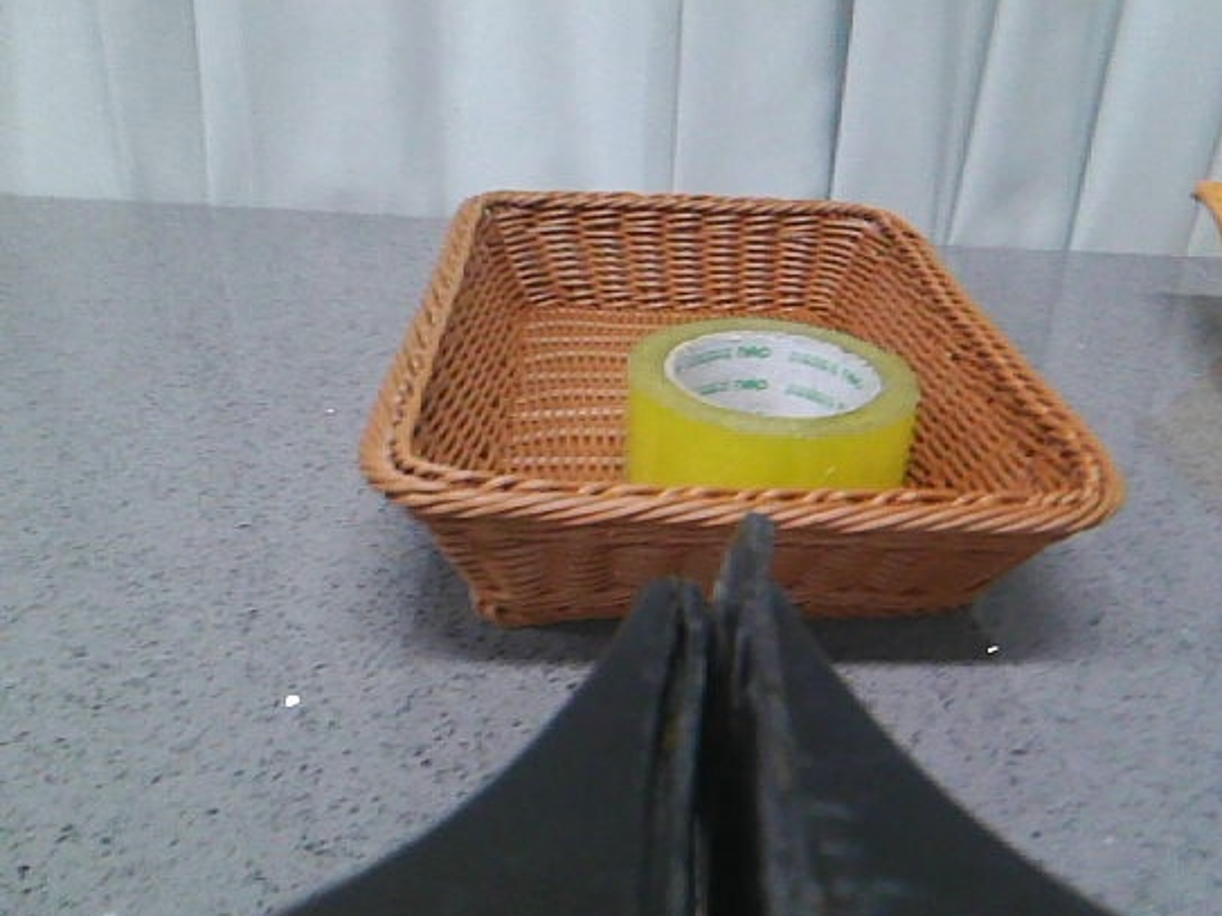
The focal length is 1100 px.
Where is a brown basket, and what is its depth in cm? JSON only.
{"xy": [498, 421], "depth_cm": 46.7}
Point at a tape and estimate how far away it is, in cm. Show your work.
Pixel: (822, 426)
Endpoints: (629, 402), (917, 402)
Size in pixels = 917 - 629 = 288 px
Physical size ≈ 10.4 cm
Distance = focal length * physical size / size in pixels = 1100 * 10.4 / 288 = 39.7 cm
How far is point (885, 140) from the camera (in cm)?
78.5
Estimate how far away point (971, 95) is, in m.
0.781
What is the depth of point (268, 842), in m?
0.281
